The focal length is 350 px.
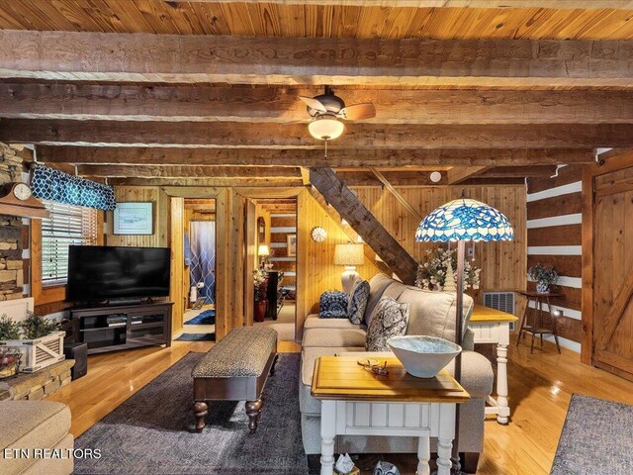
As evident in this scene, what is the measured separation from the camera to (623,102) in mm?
2908

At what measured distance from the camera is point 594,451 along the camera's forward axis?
8.16 ft

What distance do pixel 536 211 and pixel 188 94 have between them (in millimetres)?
5469

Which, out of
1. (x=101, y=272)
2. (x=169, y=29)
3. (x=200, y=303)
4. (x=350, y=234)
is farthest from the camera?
(x=200, y=303)

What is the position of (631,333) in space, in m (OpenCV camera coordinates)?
(3.47, 1.06, 3.91)

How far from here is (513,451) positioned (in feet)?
8.11

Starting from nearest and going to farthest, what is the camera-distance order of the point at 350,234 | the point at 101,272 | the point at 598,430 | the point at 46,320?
1. the point at 598,430
2. the point at 46,320
3. the point at 101,272
4. the point at 350,234

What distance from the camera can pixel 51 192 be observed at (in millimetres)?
4188

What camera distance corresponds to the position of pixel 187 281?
8.05 metres

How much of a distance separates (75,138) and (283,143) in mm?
2006

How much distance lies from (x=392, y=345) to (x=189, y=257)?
6.91m

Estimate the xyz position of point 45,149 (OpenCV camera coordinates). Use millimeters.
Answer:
(-3162, -1020, 4129)

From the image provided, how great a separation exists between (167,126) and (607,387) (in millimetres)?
5182

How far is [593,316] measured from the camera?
14.5 feet

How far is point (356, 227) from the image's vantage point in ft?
14.9

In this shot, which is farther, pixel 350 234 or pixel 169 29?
pixel 350 234

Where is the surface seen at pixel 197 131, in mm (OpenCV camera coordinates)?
(-1145, -1021, 3404)

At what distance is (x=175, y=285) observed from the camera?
588 centimetres

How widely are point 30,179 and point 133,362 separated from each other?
2.44 meters

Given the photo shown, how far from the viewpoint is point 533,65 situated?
6.99 ft

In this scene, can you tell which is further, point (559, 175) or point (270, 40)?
point (559, 175)

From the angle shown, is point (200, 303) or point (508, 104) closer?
point (508, 104)

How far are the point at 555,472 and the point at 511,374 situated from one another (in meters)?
1.81
